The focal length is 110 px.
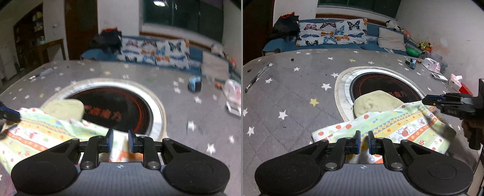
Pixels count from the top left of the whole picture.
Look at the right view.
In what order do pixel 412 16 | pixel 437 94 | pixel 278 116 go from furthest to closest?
1. pixel 412 16
2. pixel 437 94
3. pixel 278 116

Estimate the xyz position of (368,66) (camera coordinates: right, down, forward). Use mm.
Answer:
(14, -137, 379)

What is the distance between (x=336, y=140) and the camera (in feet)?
0.536

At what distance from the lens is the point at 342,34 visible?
1437mm

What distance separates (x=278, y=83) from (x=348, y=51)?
327 millimetres

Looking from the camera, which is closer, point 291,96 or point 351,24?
point 291,96

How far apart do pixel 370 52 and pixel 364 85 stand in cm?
28.0

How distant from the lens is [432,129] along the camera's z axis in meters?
0.225

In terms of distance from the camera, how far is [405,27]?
2.058m

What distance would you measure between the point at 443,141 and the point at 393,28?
2311 mm

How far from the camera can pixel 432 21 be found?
4.611ft

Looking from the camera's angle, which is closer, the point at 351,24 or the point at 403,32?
the point at 351,24

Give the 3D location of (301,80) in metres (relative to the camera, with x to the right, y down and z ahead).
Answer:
(-0.165, -0.067, 0.257)

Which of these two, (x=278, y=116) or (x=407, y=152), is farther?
(x=278, y=116)

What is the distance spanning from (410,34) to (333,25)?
1.719m

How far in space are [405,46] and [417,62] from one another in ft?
5.732

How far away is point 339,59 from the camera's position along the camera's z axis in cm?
37.7

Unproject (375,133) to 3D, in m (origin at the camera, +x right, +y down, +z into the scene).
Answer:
(0.019, 0.045, 0.182)

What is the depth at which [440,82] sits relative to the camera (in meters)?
0.487

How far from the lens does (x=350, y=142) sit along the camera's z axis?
0.341 ft

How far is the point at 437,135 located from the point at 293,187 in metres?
0.267

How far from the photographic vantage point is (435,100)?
0.231 meters

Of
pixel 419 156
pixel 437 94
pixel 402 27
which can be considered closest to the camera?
pixel 419 156
